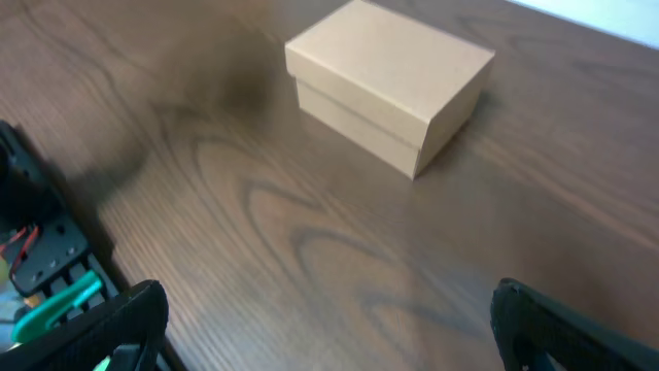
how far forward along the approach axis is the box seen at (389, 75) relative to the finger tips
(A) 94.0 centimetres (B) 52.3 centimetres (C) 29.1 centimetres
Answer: (C)
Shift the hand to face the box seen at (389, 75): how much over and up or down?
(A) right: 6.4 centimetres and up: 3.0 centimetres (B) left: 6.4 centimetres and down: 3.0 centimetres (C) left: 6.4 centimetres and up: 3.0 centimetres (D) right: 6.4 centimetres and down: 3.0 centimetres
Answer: (A)
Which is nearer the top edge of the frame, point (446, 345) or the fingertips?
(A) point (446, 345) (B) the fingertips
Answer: (B)
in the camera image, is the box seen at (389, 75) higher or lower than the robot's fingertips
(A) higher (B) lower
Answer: (A)
